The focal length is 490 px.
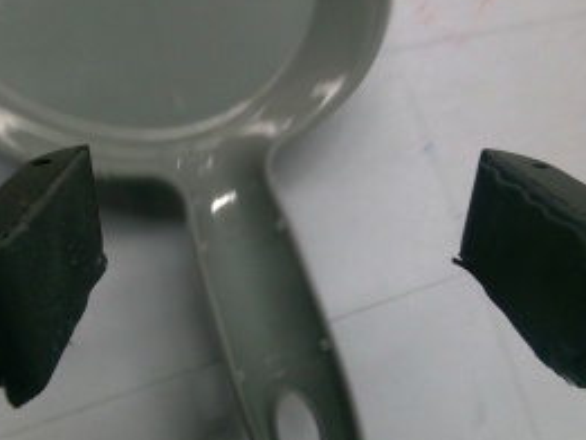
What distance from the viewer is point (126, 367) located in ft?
0.480

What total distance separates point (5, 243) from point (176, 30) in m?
0.132

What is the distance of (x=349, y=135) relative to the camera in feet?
0.615

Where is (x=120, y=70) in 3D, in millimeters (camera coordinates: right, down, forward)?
(-61, -52, 166)

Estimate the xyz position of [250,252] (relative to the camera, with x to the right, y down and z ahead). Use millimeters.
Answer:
(-14, 11, 159)

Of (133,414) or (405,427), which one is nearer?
(133,414)

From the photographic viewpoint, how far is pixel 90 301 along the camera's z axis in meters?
0.147

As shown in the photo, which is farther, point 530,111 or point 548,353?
point 530,111

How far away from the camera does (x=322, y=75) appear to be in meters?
0.188

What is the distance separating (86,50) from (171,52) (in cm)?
2.9

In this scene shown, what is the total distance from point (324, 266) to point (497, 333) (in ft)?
0.232

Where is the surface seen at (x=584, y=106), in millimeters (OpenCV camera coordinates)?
(127, -50, 223)

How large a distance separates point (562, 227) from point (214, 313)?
0.330ft

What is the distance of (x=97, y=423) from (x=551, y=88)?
22.1 centimetres

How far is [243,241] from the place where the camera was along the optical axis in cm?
16.0

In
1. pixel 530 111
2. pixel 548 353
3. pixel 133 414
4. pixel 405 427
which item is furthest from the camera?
pixel 530 111

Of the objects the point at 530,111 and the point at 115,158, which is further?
the point at 530,111

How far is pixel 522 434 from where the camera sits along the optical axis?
0.591ft

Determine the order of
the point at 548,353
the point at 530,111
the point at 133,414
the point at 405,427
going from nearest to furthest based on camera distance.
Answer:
the point at 548,353 → the point at 133,414 → the point at 405,427 → the point at 530,111

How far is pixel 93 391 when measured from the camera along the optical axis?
142 millimetres

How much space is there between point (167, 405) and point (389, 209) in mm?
104

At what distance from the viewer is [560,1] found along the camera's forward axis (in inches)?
9.17

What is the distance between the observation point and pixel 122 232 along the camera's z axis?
0.507 ft
